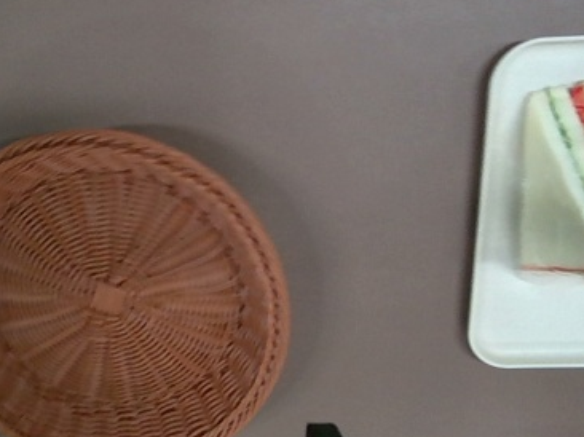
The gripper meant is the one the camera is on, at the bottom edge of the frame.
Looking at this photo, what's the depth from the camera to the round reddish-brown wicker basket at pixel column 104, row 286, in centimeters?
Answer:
51.3
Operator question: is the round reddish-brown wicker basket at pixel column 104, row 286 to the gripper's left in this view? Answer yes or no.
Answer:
Yes.
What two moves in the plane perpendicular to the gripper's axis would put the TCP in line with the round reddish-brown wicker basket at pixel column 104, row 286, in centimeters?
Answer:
6.7 to the left / 5.5 down
